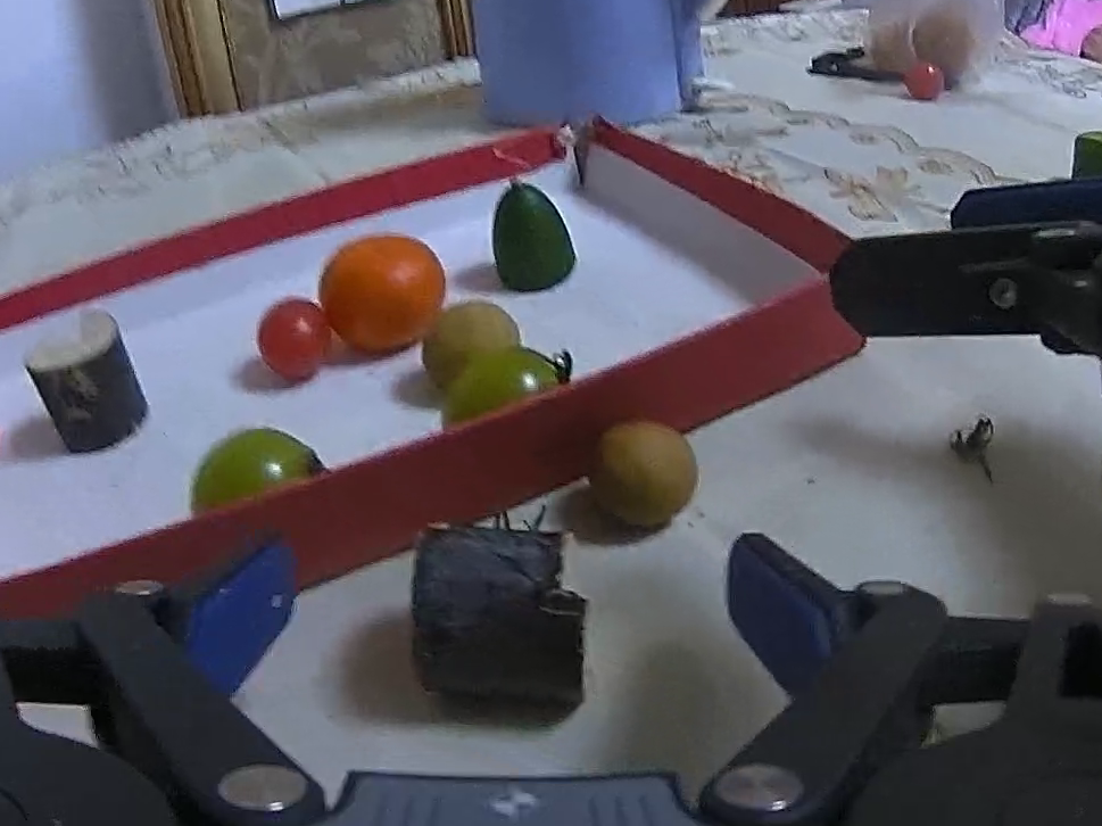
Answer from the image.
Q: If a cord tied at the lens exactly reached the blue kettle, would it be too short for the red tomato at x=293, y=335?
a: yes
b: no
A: b
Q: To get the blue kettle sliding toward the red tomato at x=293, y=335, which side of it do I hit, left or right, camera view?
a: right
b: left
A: a
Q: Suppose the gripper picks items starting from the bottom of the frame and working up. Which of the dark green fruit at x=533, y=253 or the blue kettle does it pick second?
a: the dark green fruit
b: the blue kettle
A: b
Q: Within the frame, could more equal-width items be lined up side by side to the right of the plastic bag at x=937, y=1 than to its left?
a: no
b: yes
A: a
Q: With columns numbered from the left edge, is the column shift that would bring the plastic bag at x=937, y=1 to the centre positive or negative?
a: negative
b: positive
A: a
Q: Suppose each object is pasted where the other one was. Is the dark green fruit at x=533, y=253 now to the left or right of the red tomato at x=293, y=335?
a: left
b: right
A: a
